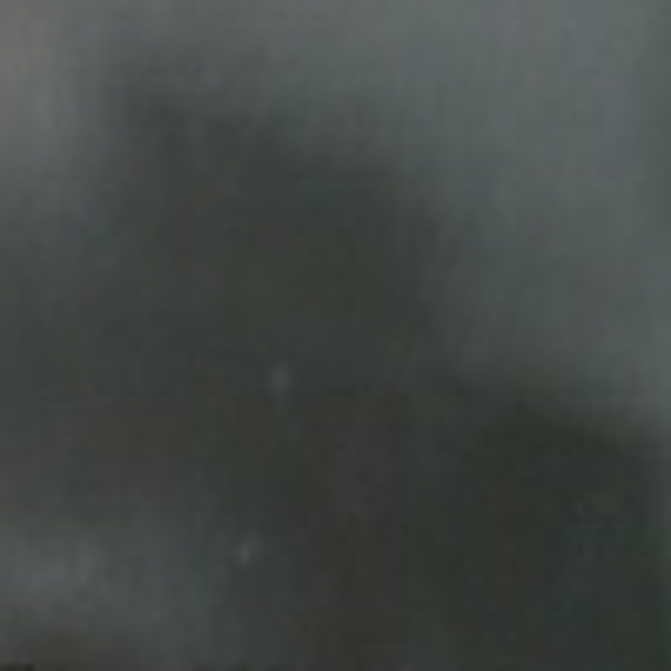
In camera coordinates, the spot at (613, 231) has a depth of 10 centimetres.
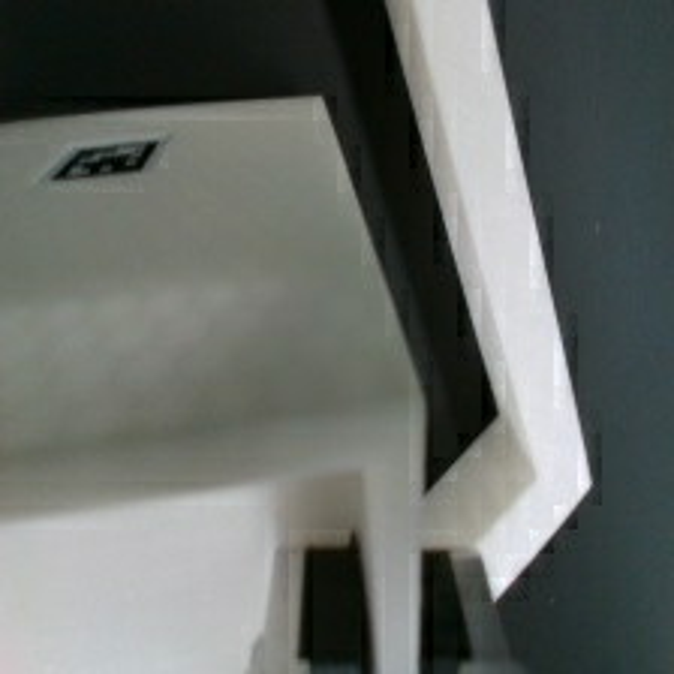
In camera coordinates, the spot at (579, 386) has a depth of 22 centimetres.
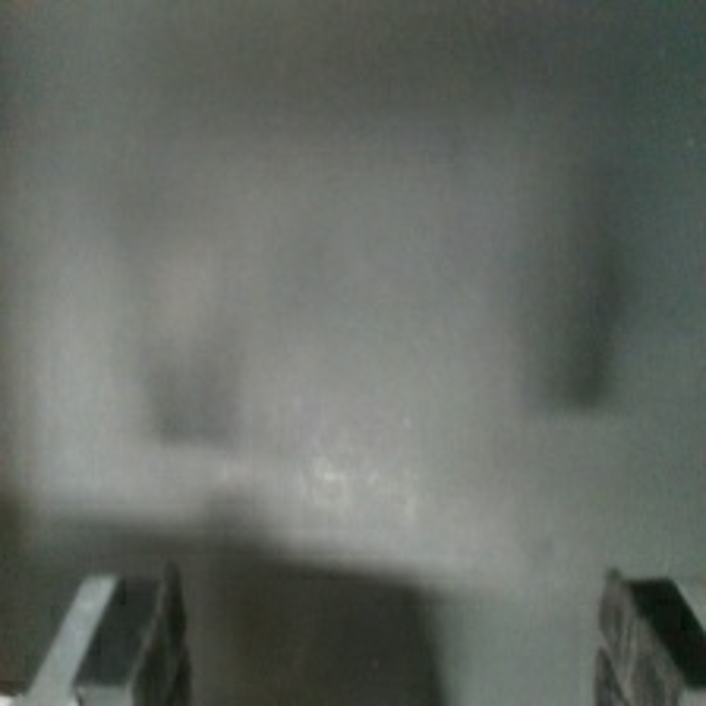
In camera coordinates, the spot at (499, 165) has a depth of 9 centimetres.
